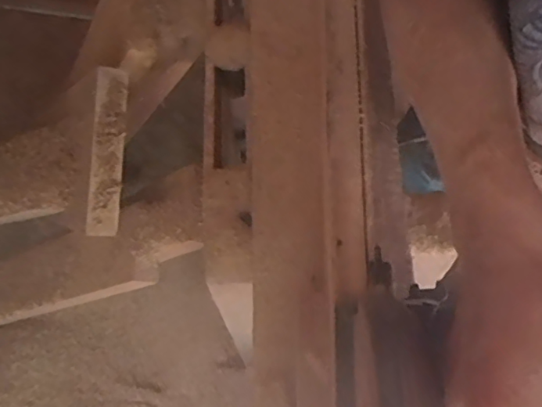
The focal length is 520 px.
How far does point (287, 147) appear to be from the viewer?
55.0cm

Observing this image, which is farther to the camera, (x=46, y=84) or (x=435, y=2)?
(x=46, y=84)

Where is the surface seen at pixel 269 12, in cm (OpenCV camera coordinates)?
(-0.2, -22.0, 59.1)

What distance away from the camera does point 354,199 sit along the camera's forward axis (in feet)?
1.45

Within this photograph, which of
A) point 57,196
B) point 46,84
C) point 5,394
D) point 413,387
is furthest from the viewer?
point 46,84

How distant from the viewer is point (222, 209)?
1.845 ft

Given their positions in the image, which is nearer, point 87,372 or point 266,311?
point 266,311

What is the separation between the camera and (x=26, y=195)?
68.2 cm

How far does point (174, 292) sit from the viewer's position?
1.09m

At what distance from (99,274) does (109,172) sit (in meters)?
0.16

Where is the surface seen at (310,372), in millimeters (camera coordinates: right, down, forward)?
(32, 136, 424)

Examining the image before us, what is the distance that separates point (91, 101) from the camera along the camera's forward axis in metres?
0.64

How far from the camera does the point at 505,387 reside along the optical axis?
0.762ft

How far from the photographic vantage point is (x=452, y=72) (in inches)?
11.14

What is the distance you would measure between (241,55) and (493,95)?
1.228 feet

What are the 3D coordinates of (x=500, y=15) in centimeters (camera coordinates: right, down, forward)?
(13.2, -10.8, 28.8)

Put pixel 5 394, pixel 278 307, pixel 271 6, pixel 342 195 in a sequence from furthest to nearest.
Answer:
pixel 5 394 > pixel 271 6 > pixel 278 307 > pixel 342 195

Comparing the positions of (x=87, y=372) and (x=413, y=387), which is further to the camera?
(x=87, y=372)

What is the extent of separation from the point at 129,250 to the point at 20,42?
0.91 metres

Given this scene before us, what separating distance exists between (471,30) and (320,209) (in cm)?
27.5

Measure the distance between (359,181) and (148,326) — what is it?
751 mm

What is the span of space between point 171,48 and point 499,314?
54.5 cm

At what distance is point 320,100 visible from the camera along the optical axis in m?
0.56
